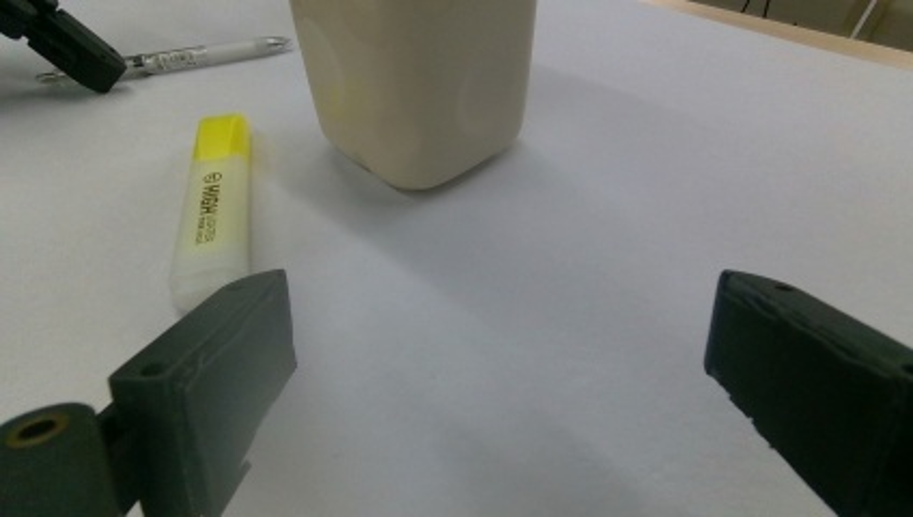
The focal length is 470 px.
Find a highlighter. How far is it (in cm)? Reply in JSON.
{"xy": [209, 263], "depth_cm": 16.0}
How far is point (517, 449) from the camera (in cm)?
13.0
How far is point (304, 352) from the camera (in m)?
0.153
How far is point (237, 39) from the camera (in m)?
0.331
